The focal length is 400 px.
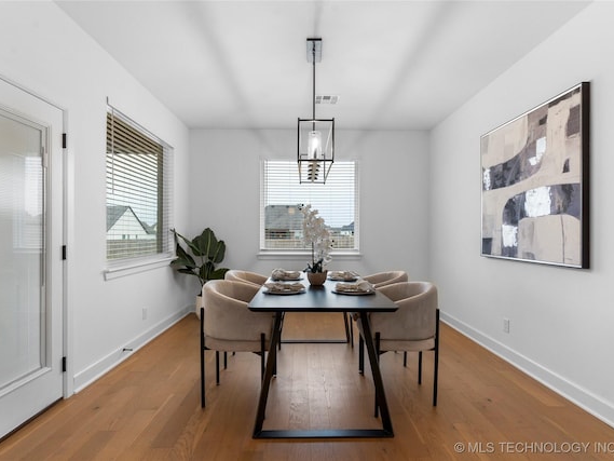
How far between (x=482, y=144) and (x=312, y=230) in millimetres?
2151

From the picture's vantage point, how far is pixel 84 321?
2912 mm

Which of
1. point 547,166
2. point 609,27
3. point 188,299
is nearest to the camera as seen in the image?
point 609,27

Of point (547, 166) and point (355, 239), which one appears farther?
point (355, 239)

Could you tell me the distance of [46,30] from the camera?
2.50 metres

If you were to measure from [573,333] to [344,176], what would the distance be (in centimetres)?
371

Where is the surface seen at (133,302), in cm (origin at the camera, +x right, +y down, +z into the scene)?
(-165, 68, 375)

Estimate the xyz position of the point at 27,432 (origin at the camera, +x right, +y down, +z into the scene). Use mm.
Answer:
(-1572, 1135, 2225)

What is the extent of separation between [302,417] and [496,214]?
100 inches

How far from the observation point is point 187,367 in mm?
3298

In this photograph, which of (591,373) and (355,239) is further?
(355,239)

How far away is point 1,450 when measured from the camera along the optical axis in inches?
80.5

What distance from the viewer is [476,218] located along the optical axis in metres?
4.20

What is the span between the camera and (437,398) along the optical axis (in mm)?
2687

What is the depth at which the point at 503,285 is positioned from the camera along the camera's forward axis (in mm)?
3637

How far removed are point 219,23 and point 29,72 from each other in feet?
4.06

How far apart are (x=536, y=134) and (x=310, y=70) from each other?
1966 millimetres

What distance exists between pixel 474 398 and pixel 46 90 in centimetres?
345

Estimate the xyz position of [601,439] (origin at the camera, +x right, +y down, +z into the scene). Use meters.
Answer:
(1.62, 1.15, 2.17)

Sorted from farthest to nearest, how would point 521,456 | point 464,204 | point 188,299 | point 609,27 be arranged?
point 188,299, point 464,204, point 609,27, point 521,456

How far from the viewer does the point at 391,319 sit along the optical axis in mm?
2550

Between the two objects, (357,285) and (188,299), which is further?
(188,299)

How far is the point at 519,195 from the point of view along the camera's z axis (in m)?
3.28
